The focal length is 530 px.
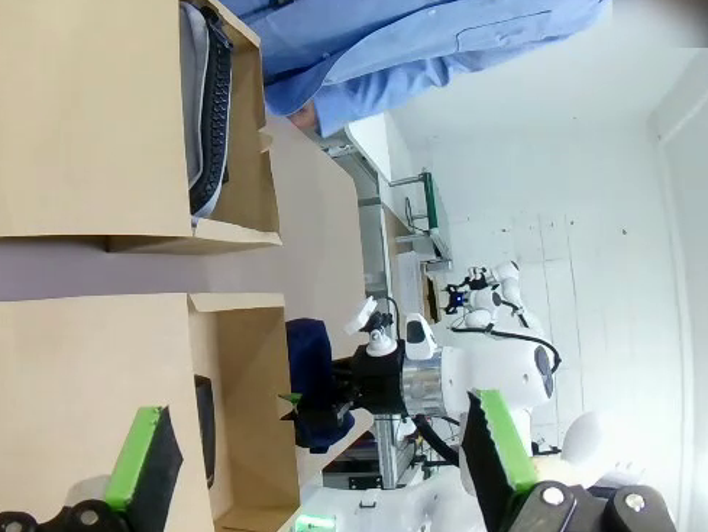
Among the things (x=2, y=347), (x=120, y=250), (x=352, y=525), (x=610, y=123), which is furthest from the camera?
(x=610, y=123)

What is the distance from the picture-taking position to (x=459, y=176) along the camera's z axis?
135.15 inches

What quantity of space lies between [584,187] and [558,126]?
1.442 feet

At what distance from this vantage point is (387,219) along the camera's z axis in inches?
85.39

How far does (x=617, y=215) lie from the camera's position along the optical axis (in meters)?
3.19

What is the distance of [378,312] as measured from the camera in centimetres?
65.2

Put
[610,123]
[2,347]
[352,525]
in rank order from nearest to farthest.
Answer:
[2,347], [352,525], [610,123]

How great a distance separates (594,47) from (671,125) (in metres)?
0.98

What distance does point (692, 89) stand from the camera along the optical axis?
8.718 feet

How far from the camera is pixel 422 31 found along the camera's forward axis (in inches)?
25.41

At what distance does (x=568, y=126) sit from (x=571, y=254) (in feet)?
2.81

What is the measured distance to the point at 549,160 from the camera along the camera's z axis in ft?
10.84

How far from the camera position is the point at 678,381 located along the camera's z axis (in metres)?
2.97

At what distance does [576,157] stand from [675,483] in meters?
2.32

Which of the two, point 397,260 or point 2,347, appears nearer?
point 2,347

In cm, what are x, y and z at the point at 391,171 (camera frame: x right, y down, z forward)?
(15.3, -37.5, 207.3)

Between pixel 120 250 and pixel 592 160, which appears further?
pixel 592 160

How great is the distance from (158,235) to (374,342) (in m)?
0.36

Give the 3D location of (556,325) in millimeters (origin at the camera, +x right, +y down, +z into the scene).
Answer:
(1321, 382, 3235)

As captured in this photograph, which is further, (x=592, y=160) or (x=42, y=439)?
(x=592, y=160)

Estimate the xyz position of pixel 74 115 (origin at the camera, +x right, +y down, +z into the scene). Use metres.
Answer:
(-0.175, -0.096, 0.289)

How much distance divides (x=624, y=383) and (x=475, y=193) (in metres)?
1.61

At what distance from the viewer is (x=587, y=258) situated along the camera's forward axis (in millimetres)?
3216
